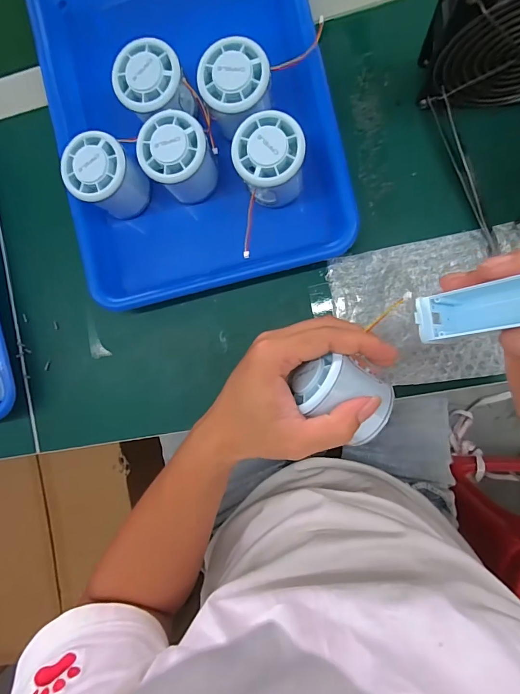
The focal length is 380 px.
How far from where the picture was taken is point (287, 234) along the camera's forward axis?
0.36 metres

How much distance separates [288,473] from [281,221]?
0.914 ft

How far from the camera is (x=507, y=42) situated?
0.26 meters

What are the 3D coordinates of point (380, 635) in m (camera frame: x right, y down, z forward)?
(0.077, 0.184, 0.243)

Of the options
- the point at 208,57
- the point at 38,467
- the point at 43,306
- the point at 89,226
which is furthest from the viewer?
the point at 38,467

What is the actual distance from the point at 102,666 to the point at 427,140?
475 millimetres

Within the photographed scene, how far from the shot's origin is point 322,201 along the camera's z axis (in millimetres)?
341

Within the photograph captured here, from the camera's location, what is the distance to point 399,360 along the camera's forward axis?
13.19 inches

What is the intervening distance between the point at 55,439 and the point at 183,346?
17.0 centimetres

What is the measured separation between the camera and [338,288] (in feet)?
1.15

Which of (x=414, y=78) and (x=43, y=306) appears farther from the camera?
(x=43, y=306)

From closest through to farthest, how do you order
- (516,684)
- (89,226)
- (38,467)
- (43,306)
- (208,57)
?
(516,684)
(208,57)
(89,226)
(43,306)
(38,467)

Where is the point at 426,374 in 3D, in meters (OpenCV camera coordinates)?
(0.144, 0.024, 0.331)

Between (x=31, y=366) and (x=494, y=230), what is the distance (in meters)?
0.46

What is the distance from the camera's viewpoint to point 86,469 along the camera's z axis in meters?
0.72

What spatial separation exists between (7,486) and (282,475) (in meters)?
0.74

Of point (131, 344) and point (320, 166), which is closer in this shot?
point (320, 166)

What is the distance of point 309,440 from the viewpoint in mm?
239

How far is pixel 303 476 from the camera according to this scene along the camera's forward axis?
0.43 metres

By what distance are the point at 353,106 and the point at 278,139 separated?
0.10 m

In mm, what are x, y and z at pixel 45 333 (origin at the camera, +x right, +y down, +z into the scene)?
(-223, -14, 397)

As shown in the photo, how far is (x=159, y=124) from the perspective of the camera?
310mm

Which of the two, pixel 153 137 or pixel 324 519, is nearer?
pixel 153 137
